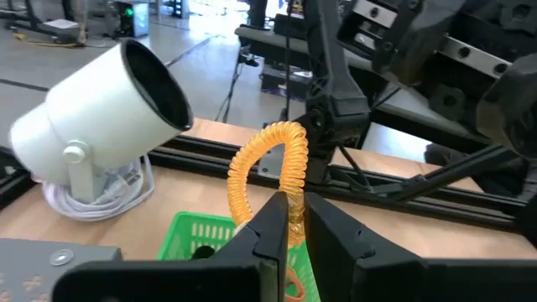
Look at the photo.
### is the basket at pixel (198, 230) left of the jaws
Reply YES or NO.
YES

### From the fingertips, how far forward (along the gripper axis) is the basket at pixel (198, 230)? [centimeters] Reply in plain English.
14.3 cm forward.

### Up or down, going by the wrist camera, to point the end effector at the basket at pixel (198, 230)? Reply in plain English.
In the picture, down.

